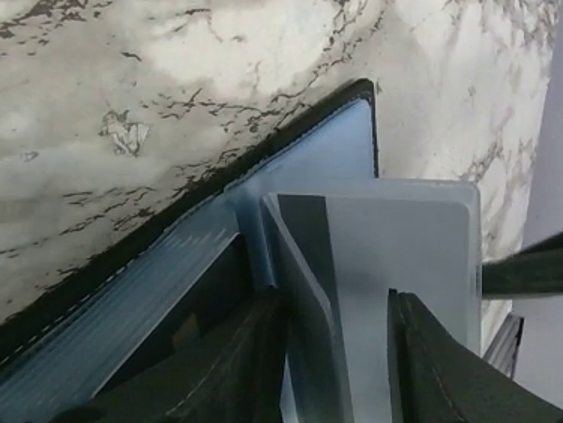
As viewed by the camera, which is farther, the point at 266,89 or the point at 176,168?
the point at 266,89

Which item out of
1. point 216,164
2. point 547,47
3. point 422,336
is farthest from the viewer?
point 547,47

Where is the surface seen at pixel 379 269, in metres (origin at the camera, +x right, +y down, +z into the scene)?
(0.026, 0.015, 0.152)

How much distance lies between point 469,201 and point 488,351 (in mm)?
469

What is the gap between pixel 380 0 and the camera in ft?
0.673

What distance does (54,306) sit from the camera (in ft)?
0.385

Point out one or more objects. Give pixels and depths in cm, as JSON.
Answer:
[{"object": "pale card", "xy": [409, 261], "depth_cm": 14.7}, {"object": "thin upright leaf", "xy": [319, 359], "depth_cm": 14.0}]

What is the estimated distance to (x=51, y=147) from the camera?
0.362 feet

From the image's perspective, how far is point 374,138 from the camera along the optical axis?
0.217 meters

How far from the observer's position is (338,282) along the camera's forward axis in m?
0.159

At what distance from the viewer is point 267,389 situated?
13.3cm

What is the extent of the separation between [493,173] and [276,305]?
30.9 centimetres

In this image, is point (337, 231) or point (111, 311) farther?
point (337, 231)

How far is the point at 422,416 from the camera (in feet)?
0.283

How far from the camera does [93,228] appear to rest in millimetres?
122

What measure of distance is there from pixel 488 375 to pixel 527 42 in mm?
392

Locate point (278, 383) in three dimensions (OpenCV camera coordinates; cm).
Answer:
(-0.1, 4.4, 15.0)
